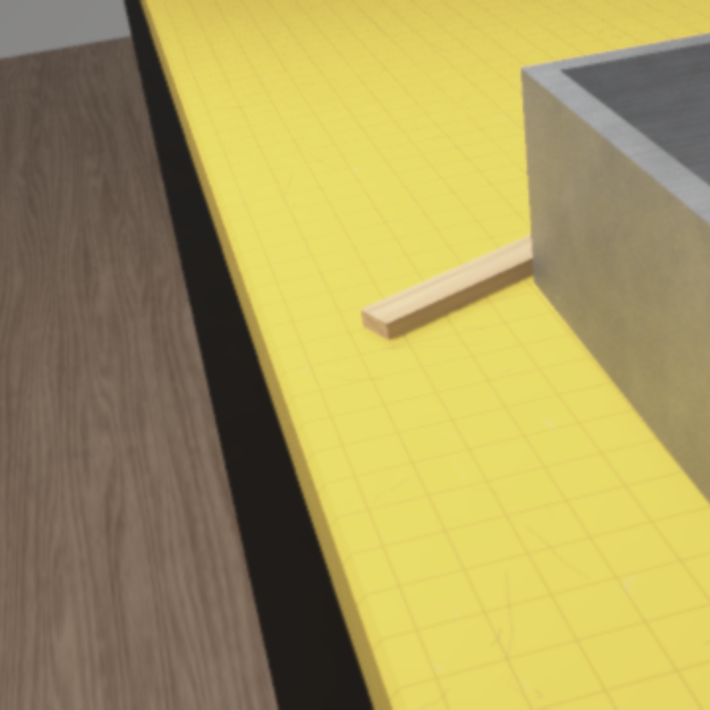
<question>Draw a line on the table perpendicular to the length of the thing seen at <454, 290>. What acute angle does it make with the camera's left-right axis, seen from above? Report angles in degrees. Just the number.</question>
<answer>59</answer>
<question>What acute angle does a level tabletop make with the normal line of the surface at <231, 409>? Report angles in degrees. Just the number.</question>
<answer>0</answer>
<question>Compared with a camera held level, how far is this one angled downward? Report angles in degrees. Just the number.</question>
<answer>29</answer>
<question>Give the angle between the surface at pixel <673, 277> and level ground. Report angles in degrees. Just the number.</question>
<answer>90</answer>
